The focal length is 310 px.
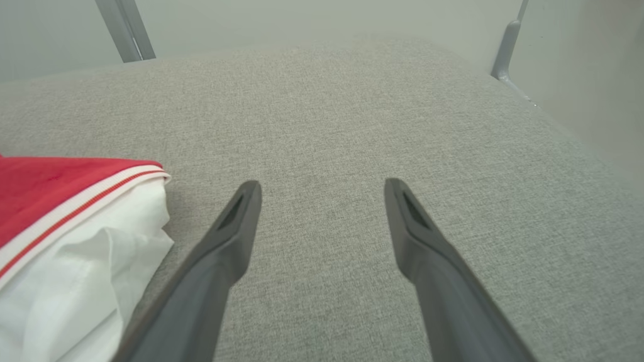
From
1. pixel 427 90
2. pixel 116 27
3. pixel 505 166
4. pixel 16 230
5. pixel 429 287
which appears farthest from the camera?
pixel 116 27

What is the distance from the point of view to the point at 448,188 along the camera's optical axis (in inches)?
8.65

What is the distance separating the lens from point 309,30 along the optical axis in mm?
730

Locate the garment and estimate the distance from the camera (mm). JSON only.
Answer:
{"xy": [4, 208], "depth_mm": 142}

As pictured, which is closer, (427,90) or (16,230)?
(16,230)

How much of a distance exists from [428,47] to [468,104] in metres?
0.16

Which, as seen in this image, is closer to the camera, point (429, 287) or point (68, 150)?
point (429, 287)

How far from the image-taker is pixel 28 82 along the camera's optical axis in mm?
365

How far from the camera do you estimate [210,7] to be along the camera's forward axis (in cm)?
65.2

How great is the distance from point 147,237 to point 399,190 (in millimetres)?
137

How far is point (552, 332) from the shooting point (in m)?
0.16

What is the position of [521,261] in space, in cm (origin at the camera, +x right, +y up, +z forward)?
(11.6, -4.7, 18.5)

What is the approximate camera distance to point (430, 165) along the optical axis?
0.769 ft

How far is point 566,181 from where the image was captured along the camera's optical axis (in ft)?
0.75

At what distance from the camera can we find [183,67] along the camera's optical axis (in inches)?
14.35

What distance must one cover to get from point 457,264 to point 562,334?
5.40 inches

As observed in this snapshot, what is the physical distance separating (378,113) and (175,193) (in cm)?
18.2

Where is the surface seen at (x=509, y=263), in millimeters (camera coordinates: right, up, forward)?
(108, -47, 184)
